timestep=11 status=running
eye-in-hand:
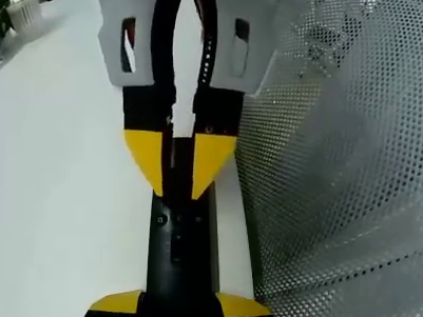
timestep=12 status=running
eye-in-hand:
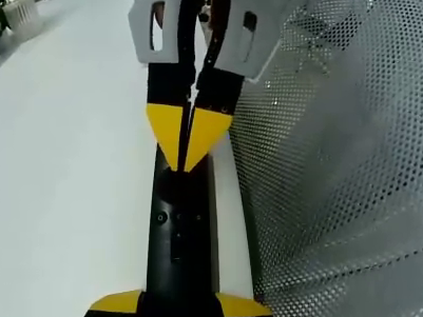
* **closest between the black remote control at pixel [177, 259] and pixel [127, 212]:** the black remote control at pixel [177, 259]
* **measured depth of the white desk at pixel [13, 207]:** 0.131 m
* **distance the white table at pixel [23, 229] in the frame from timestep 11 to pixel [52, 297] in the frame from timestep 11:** 0.063 m
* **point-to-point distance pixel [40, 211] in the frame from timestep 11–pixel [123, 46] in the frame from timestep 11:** 0.142 m
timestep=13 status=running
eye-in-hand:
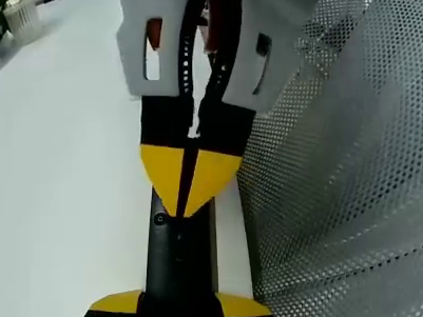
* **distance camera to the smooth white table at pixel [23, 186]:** 0.146 m
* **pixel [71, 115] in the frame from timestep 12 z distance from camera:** 0.196 m
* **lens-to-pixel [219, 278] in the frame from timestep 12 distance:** 0.125 m
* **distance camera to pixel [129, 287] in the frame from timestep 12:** 0.116 m
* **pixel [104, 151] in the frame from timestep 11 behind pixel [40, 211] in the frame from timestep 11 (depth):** 0.040 m
